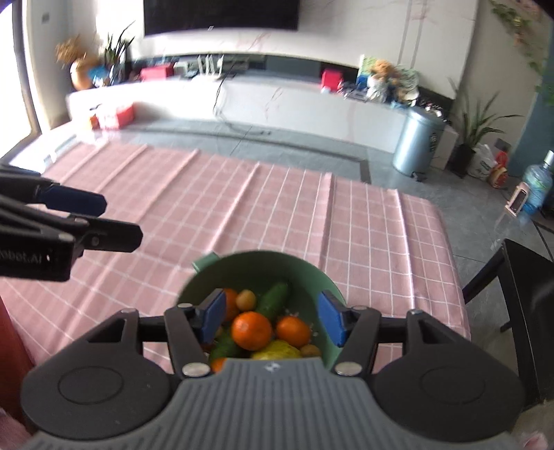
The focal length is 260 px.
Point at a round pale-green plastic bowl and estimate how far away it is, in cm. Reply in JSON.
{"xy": [308, 272], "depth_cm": 31.9}
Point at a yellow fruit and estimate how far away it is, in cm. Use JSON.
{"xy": [276, 349], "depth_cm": 26.2}
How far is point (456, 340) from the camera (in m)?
0.061
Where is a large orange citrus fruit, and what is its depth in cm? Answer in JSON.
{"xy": [252, 331], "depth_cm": 25.9}
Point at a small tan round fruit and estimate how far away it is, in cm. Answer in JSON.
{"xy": [246, 299], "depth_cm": 29.7}
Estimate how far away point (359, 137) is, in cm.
158.1
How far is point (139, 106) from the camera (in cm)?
171.2
